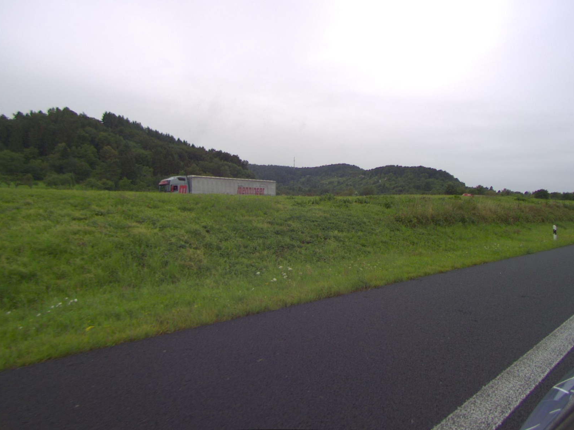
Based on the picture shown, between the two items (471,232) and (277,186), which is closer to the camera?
(471,232)

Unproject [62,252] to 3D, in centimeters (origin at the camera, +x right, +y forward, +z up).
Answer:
(-485, 760, -79)

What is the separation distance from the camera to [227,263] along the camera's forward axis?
902cm

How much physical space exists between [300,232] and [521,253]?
28.5ft

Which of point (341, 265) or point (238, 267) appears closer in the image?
point (238, 267)

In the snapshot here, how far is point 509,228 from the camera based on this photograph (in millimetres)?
23298

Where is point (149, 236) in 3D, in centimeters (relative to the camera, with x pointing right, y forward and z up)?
(-352, 903, -54)

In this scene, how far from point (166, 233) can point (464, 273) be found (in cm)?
786

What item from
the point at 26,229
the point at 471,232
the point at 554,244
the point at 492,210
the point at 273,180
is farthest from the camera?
the point at 273,180

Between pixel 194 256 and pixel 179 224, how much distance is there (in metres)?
2.51

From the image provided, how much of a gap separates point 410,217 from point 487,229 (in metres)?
7.20

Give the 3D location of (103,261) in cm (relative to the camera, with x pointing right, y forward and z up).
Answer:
(-389, 747, -94)

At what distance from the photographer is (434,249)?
14.9m

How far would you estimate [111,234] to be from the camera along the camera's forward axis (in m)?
9.12

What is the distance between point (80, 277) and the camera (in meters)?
6.84

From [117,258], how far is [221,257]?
2549 millimetres

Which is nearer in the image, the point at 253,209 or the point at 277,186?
the point at 253,209

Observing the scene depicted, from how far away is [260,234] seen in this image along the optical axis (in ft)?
37.7

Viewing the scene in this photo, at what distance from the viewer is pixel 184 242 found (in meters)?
9.56

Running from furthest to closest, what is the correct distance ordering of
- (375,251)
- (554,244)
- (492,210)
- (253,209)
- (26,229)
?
(492,210)
(554,244)
(253,209)
(375,251)
(26,229)

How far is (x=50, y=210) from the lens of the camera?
420 inches

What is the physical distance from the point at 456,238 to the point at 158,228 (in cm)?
1433

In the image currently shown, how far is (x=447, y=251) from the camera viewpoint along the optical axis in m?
14.5
